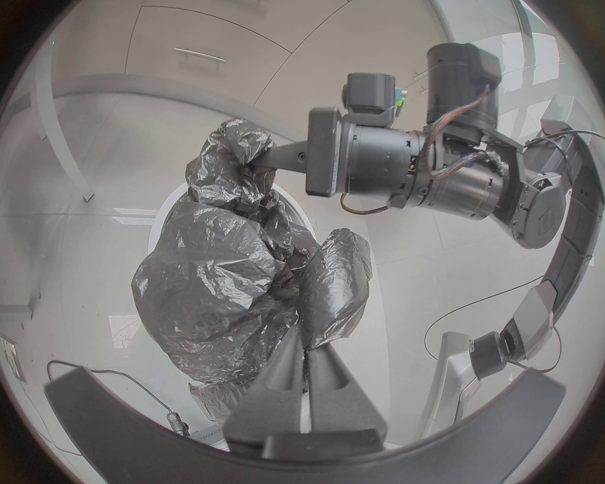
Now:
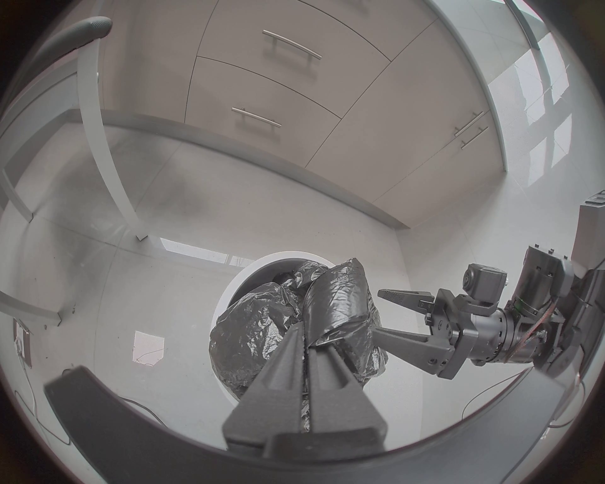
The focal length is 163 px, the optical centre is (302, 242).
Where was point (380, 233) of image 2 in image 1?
hidden
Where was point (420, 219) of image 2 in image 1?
hidden
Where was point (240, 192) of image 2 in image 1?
[186, 135]
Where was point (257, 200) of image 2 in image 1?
[204, 142]
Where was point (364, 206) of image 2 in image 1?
hidden
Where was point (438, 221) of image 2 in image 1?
hidden
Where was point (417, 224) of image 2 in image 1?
hidden
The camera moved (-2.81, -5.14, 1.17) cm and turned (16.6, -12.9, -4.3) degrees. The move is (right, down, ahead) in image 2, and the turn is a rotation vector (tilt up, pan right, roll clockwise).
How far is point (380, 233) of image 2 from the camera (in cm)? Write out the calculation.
Match in image 1: hidden, so can't triangulate
Estimated depth ~ 90.7 cm
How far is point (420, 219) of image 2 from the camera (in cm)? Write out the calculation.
Match in image 1: hidden, so can't triangulate
Estimated depth ~ 83.2 cm
